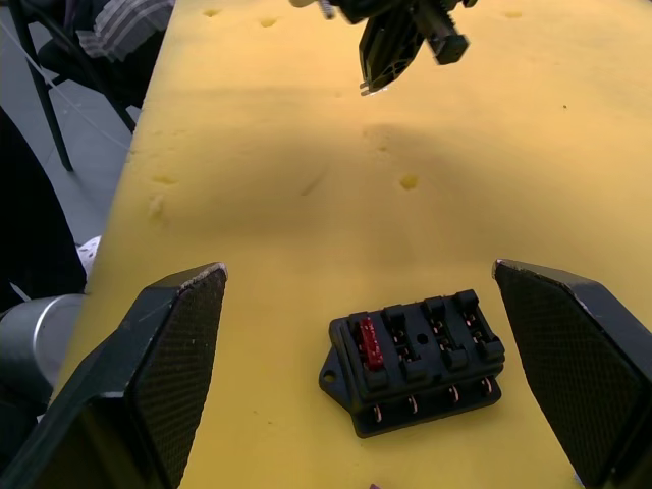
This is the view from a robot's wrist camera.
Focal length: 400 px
### Is pixel x=196, y=310 nearer than 6 centimetres to the camera or not? Answer yes or no.
No.

### Give me the depth of pixel x=500, y=123. [cm]
29.0

### Work out how far pixel x=11, y=423 is from the camera's viewpoint. [cm]
28.8

